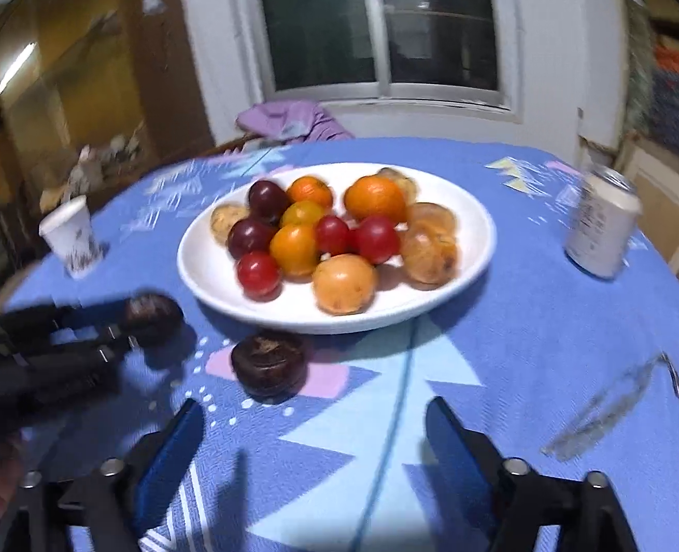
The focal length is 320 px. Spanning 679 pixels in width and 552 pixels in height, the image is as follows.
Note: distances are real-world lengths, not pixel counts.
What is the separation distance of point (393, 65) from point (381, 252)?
4.415 feet

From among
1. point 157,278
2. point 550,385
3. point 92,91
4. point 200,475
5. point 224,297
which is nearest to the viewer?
point 200,475

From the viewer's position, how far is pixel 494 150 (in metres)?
0.48

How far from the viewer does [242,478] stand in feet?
0.42

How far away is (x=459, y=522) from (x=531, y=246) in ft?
0.81

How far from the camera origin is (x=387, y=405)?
156mm

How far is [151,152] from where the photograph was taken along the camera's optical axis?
1.03 meters

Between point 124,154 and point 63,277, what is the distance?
4.488ft

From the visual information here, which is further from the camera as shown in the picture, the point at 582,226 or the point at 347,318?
the point at 582,226

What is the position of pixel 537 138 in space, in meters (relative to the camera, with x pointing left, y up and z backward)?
(-0.850, 0.612, -1.086)

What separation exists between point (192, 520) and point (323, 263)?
0.16 m

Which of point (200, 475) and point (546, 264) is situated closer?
point (200, 475)

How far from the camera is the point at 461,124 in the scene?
3.808ft

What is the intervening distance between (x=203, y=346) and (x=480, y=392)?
17.7 cm

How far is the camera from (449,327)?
0.20 metres

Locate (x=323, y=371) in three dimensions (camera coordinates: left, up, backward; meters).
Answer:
(0.009, -0.054, -0.176)

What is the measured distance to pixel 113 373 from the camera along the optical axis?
0.10 m

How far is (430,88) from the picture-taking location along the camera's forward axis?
118.4 cm

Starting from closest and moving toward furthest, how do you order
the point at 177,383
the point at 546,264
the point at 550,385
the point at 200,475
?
1. the point at 200,475
2. the point at 550,385
3. the point at 177,383
4. the point at 546,264

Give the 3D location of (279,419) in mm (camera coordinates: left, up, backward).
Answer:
(31, -75, -153)

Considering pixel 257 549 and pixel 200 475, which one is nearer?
pixel 257 549

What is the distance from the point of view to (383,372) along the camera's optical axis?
0.17 metres

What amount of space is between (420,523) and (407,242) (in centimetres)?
15.9
